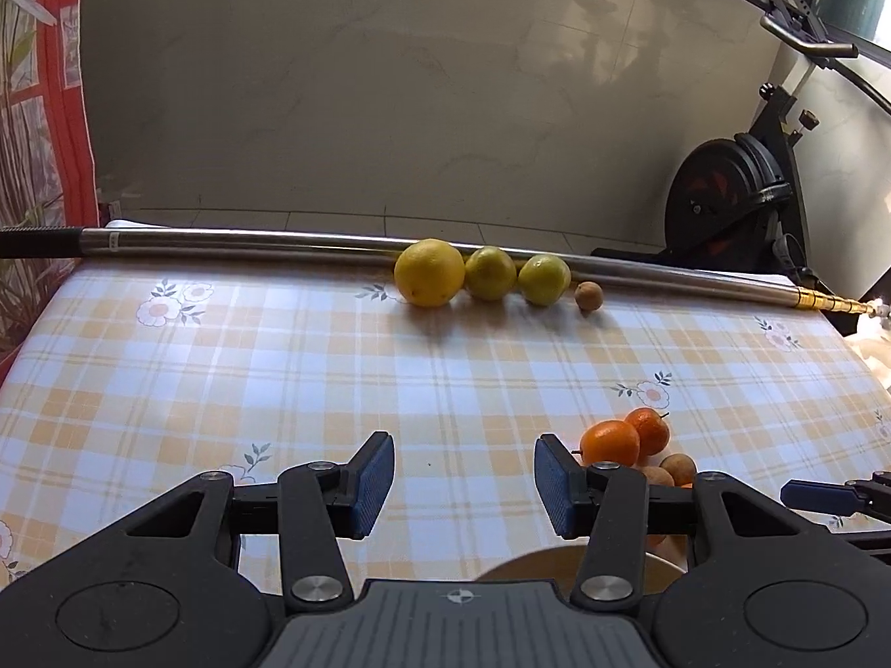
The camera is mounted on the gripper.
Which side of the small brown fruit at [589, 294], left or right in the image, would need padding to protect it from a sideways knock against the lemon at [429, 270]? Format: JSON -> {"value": "left"}
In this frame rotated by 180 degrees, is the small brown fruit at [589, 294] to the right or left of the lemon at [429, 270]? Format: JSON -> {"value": "left"}
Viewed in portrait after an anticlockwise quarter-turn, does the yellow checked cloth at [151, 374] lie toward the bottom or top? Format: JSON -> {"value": "bottom"}
